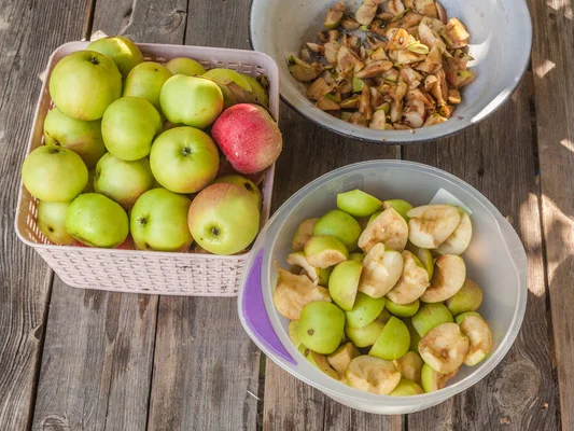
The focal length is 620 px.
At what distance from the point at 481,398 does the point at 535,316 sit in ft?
0.64

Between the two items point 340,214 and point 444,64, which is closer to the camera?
point 340,214

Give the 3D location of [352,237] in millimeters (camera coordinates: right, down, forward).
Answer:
(110, 37, 1033)

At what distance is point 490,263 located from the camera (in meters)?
1.07

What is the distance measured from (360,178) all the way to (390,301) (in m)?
0.23

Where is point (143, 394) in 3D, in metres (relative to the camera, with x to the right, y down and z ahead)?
(-0.25, 0.32, 1.09)

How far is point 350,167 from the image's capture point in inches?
42.9

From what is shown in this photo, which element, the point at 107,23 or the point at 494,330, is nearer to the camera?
the point at 494,330

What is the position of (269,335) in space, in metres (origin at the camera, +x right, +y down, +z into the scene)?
(-0.03, 0.19, 0.98)

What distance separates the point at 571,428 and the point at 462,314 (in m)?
0.32

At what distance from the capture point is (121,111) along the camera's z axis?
0.89 metres

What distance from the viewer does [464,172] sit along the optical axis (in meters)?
1.28

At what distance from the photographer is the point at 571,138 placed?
4.37 feet

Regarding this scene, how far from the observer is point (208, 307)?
1.15 metres

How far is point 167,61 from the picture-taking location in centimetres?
112

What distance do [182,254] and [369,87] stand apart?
1.80ft

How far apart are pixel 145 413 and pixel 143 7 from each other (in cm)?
88

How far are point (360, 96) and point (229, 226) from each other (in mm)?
481

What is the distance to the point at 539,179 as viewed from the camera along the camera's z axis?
4.25ft

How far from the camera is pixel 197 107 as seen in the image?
0.92m

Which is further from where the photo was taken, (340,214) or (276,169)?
(276,169)
